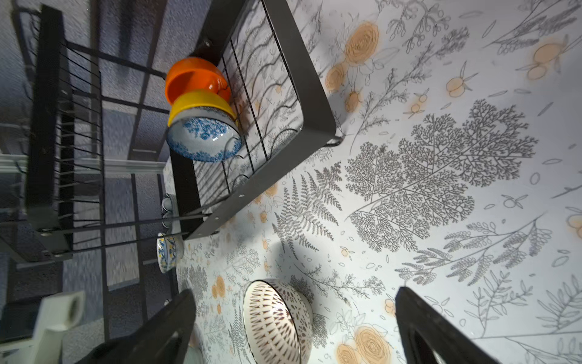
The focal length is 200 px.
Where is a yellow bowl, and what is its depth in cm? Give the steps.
Pixel: (201, 97)
Endpoints: (170, 109), (227, 103)
Span in the image = sqrt((227 - 170)^2 + (109 - 103)^2) = 57 px
Physical span ≈ 8.8 cm
Depth = focal length * physical span / span in the image = 200 * 8.8 / 57 = 30.9 cm
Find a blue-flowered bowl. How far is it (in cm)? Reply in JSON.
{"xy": [203, 133], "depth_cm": 39.2}
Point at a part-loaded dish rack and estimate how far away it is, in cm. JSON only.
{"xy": [71, 133], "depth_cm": 37.7}
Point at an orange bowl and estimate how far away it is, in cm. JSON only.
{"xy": [186, 82], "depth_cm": 39.5}
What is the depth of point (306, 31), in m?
0.275
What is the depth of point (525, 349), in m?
0.141
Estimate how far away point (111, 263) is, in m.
0.657
